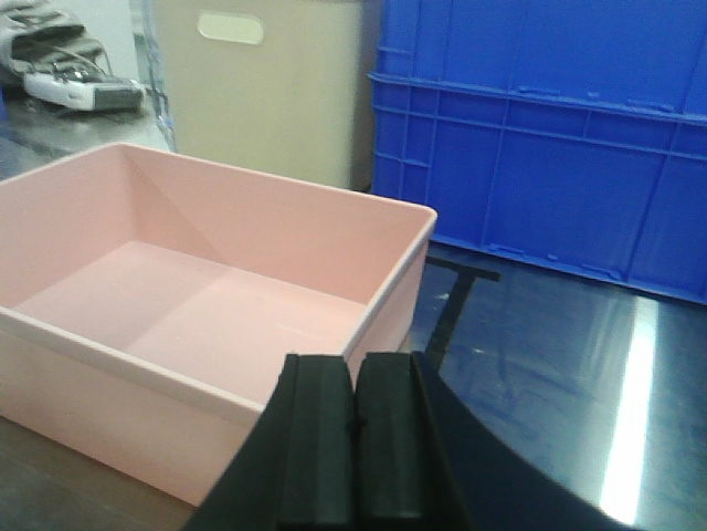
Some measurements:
1. Looking at this photo, is the spot at pixel x=294, y=229 farther from the camera than the spot at pixel x=125, y=95? Write 1 for yes and 0 for no.
0
2. I'd like the distance from the camera to the spot at pixel x=181, y=176.
about 20.2 inches
3. Is the spot at pixel x=25, y=320 nearer to the camera than the spot at pixel x=392, y=233, or the other way round?
the spot at pixel x=25, y=320
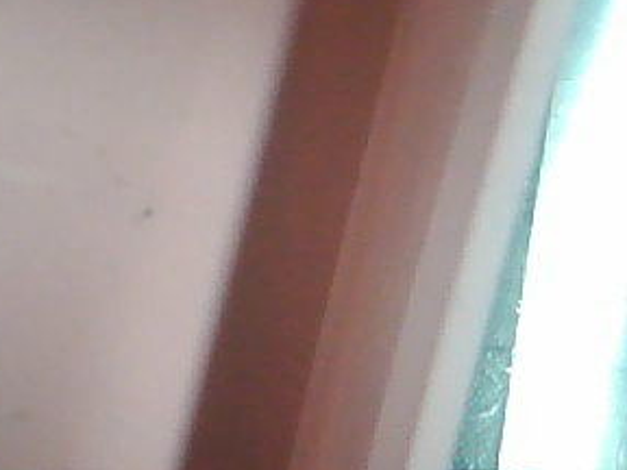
4. I'd like the distance from the camera to the spot at pixel x=545, y=279.
about 9.3 inches
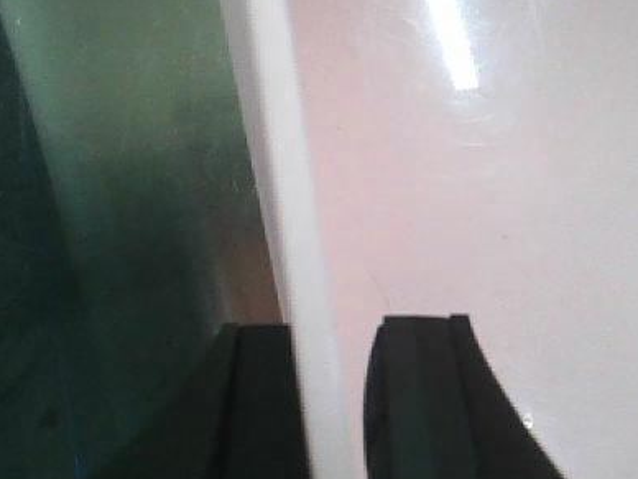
5. I'd like the distance from the camera to the spot at pixel x=22, y=140.
about 12.1 inches
